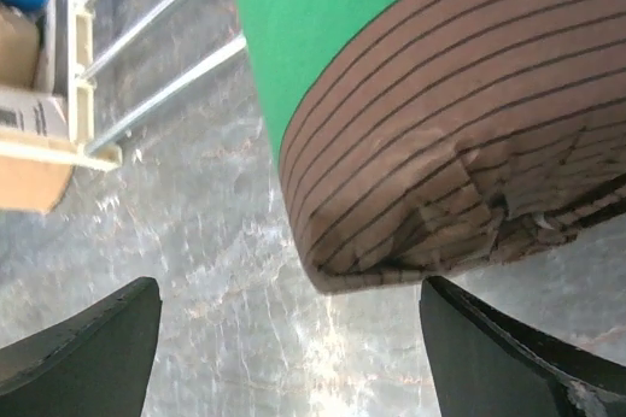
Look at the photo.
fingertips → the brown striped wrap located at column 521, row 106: 3.3 in
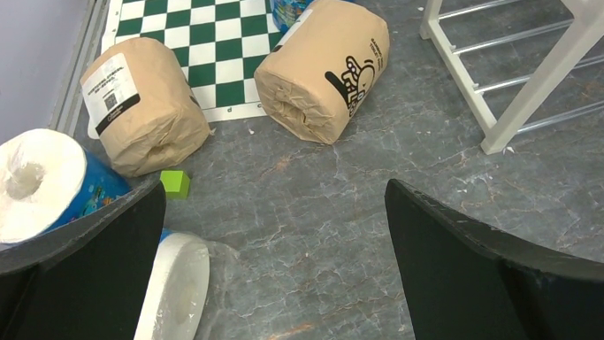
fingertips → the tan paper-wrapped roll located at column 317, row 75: 9.0 in
